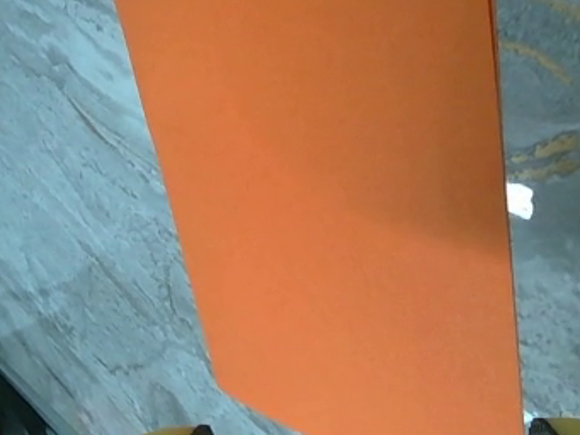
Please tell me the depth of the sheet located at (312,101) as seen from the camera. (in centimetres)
11.9 cm.

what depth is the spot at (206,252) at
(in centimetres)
17.2 cm, roughly.

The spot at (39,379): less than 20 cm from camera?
nope

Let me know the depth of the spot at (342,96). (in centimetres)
Approximately 11.3 cm.

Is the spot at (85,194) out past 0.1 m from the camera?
yep

